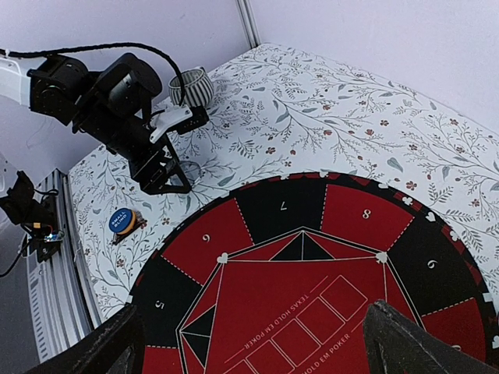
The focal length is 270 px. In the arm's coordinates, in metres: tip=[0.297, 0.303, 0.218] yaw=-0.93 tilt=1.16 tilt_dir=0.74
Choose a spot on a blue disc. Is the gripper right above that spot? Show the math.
Blue disc: at (120, 221)
Going straight down, the gripper lands at: (298, 352)
Error right in the image ≈ -0.272 m
Error up in the image ≈ 0.203 m
Image right, in the arm's axes = (cos(yaw), sin(yaw)) = (cos(-0.93), sin(-0.93)) = (0.598, -0.802)
Image up, in the arm's axes = (-sin(yaw), cos(yaw)) = (0.802, 0.598)
Move = error right × image right + error up × image up = -0.272 × (0.598, -0.802) + 0.203 × (0.802, 0.598) = (0.000, 0.340) m
New position = tip + move = (0.297, 0.303) + (0.000, 0.340) = (0.297, 0.643) m
Distance to move = √(0.000² + 0.340²) = 0.340 m
Lined up (within 0.02 m)? 0.340 ≥ 0.02, so no
